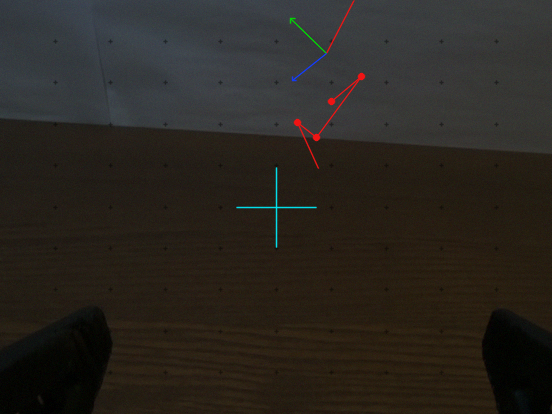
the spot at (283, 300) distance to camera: 336 millimeters
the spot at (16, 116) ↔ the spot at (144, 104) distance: 200 millimeters
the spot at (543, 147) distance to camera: 649 millimeters
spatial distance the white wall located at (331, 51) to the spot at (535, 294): 405 millimeters
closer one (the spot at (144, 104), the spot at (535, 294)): the spot at (535, 294)
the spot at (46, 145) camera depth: 553 millimeters
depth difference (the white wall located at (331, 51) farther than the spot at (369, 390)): 291 millimeters
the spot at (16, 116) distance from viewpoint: 617 millimeters
